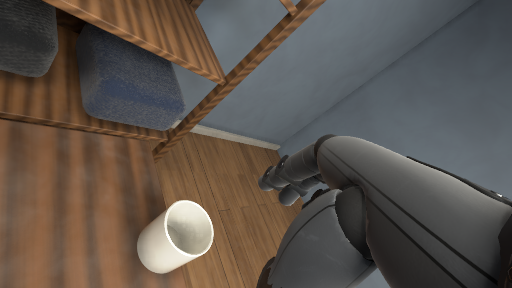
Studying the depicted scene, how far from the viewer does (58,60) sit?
92.7 cm

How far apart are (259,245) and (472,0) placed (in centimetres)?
291.8

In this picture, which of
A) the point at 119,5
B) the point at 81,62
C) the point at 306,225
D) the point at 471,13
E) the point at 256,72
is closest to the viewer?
the point at 306,225

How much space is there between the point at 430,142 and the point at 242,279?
2.126m

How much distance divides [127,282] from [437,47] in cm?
307.7

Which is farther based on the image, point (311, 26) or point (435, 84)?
point (435, 84)

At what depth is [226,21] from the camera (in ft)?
4.535

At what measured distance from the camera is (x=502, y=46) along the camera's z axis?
211.1 centimetres

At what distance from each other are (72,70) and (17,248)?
2.962 feet

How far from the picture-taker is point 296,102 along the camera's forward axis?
2.495m

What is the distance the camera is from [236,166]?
7.613 feet

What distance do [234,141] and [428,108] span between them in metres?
1.967

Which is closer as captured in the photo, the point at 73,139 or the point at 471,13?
the point at 73,139

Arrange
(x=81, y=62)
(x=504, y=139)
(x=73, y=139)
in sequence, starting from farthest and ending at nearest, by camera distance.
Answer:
1. (x=504, y=139)
2. (x=81, y=62)
3. (x=73, y=139)

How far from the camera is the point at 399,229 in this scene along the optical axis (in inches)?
2.40

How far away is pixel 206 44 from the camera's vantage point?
102.7 centimetres

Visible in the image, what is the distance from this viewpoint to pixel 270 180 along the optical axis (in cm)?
18.9

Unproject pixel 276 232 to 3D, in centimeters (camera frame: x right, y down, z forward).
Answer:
(18.7, 80.6, 218.7)

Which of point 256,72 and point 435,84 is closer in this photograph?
point 256,72

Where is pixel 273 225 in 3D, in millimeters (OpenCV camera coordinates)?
(162, 752, 2215)

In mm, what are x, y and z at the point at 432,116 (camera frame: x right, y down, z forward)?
(1719, -268, 2337)

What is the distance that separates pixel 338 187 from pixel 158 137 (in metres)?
1.099

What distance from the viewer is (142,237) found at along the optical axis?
0.374 metres
